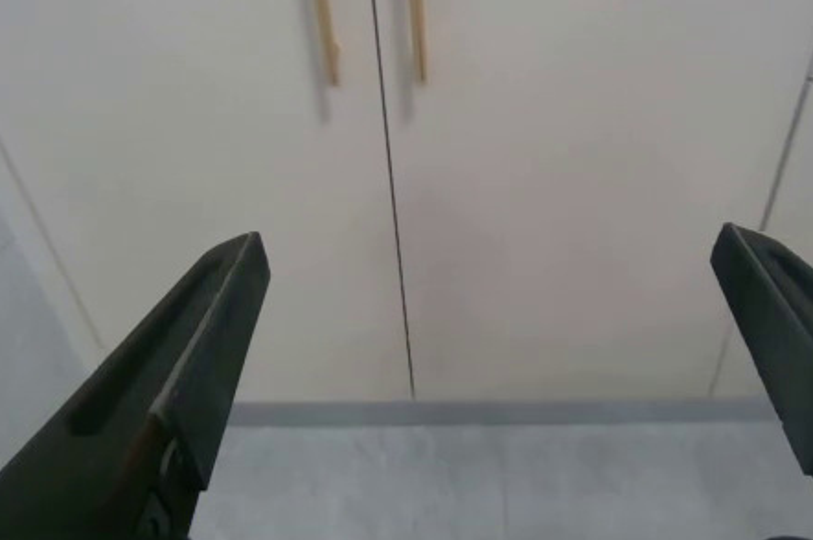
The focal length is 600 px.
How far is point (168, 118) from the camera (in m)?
0.60
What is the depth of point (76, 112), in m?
0.60
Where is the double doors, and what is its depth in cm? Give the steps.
Pixel: (598, 177)
Edges: (15, 168), (777, 168)
Size in pixels = 777 − 15 = 762 px
Physical size ≈ 82.4 cm
Depth = focal length × physical size ÷ size in pixels = 600 × 82.4 ÷ 762 = 64.9 cm
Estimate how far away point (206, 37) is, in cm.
55.8
